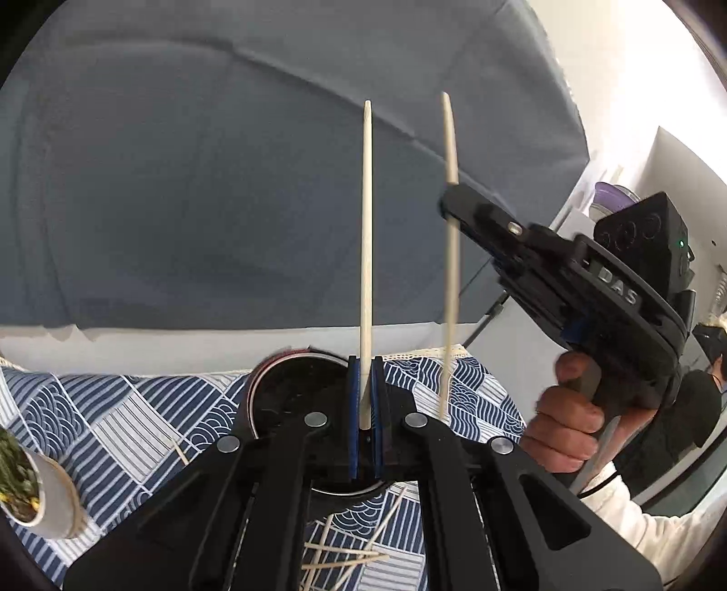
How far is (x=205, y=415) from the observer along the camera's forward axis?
24.7 centimetres

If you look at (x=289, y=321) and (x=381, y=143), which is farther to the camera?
(x=289, y=321)

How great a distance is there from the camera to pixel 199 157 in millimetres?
184

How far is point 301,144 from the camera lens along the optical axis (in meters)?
0.224

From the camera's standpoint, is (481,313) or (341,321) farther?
(481,313)

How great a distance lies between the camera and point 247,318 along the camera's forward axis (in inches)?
13.68

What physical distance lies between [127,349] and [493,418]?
632mm

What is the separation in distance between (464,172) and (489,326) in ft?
2.101

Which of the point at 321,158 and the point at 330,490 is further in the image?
the point at 321,158

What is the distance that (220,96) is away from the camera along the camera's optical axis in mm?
157

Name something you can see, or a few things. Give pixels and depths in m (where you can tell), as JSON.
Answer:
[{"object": "pale wooden chopstick", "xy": [366, 227]}, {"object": "grey backdrop", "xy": [205, 182], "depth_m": 0.203}]

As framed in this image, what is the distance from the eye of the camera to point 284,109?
0.193 meters

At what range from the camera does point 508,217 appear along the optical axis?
11.6 centimetres

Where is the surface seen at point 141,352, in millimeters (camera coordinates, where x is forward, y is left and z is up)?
(272, 287, -72)

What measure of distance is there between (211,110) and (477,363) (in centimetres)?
65.8

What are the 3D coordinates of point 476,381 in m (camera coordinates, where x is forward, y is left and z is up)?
(0.540, -0.239, -0.181)

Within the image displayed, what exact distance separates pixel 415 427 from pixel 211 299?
296mm

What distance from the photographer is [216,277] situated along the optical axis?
0.279 metres
